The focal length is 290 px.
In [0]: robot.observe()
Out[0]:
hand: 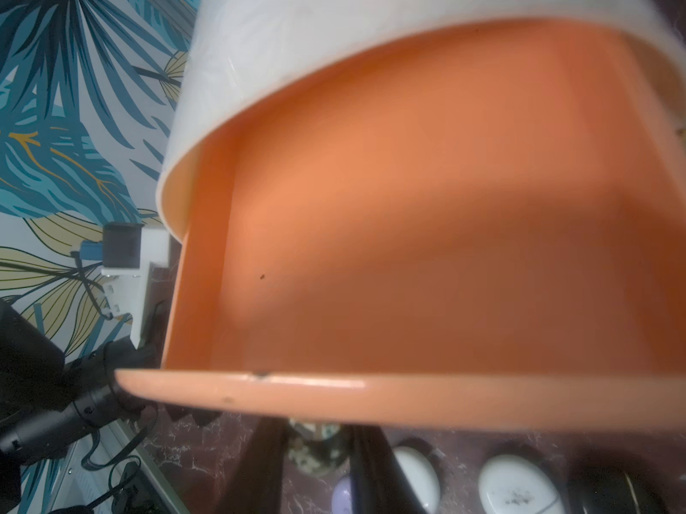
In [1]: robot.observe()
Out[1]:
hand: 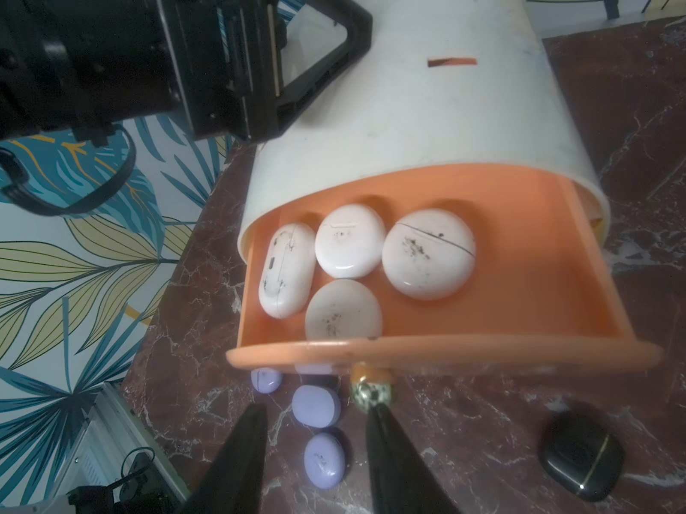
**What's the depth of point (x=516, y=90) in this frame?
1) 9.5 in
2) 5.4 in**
2

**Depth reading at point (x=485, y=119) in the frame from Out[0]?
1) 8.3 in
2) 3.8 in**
2

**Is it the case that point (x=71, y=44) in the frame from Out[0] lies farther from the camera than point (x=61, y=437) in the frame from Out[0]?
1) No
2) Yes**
2

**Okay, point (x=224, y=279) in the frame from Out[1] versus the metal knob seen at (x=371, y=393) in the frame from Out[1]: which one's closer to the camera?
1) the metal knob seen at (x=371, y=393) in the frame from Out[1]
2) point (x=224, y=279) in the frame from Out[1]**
1

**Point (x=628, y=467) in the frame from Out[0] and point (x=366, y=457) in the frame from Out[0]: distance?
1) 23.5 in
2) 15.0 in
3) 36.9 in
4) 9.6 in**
4

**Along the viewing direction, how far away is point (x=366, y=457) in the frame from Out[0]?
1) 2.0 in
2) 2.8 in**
2

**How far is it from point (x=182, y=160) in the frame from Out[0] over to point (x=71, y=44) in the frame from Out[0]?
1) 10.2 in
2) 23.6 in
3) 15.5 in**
2

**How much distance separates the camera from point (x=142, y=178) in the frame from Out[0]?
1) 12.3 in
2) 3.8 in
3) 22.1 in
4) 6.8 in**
3

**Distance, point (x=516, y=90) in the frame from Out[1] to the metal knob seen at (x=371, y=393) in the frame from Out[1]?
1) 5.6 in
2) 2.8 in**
1

